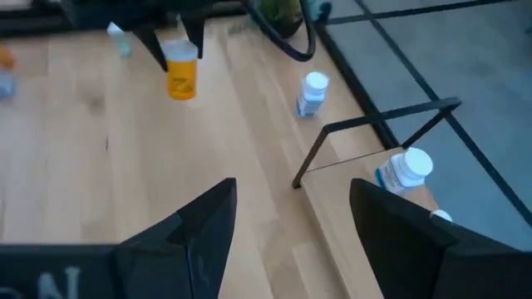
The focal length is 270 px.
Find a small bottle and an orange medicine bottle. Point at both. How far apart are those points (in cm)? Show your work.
Small bottle: pixel (400, 175), depth: about 36.6 cm
Orange medicine bottle: pixel (179, 50), depth: about 32.2 cm
Gap across the image: about 32.7 cm
Depth gap = 36.6 - 32.2 = 4.4 cm
Straight-line distance = sqrt(gap across the image^2 + depth gap^2) = sqrt(32.7^2 + 4.4^2) = 33.0 cm
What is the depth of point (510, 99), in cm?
185.3
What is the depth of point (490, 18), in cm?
234.4
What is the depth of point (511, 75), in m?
1.981
